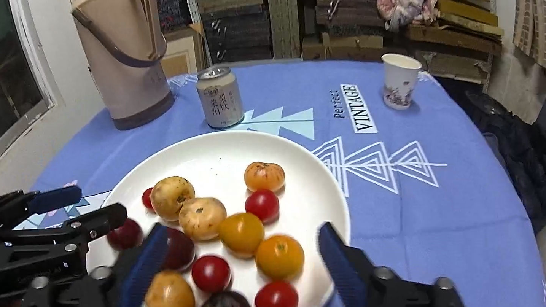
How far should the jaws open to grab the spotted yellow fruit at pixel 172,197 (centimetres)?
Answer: Around 3.4 centimetres, I'd say.
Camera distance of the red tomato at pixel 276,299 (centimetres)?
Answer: I'd estimate 13.6 centimetres.
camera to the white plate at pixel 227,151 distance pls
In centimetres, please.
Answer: 29.5 centimetres.
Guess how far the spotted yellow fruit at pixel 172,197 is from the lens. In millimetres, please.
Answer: The spotted yellow fruit at pixel 172,197 sits about 215 millimetres away.
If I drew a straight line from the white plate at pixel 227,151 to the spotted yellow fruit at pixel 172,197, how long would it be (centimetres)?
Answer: About 10.5 centimetres, straight-line.
